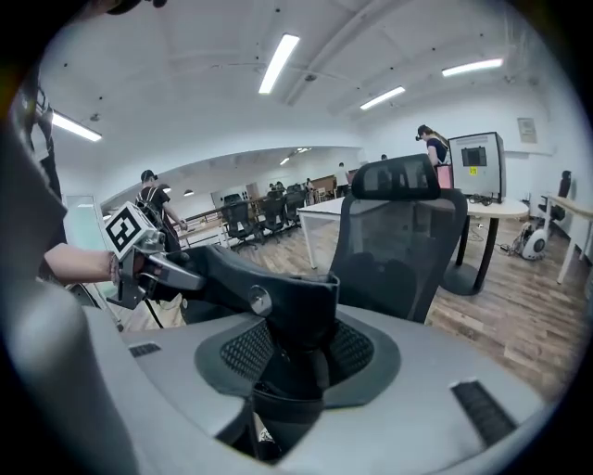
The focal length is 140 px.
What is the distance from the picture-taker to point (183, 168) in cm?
264.8

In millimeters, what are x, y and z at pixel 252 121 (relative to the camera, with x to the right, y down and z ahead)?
(-1141, -2839, 2944)

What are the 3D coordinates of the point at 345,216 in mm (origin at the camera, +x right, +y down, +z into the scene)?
(244, -77, 685)

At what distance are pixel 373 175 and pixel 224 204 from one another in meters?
2.642

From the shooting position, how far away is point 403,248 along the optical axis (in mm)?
428

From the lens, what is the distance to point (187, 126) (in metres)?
2.295

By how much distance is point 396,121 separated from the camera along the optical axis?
3.191m

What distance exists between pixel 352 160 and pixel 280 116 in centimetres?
341.5

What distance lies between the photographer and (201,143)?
100.64 inches

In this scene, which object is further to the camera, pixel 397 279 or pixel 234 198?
pixel 234 198

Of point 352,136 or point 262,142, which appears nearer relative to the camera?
point 262,142

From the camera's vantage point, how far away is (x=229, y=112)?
263.5cm

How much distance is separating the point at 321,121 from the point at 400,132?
2593mm

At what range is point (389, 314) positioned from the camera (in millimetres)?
420

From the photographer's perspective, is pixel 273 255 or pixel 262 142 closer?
pixel 273 255

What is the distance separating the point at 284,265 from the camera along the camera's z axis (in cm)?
200.1

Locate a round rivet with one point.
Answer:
(258, 298)

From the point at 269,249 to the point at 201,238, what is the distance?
1.919m
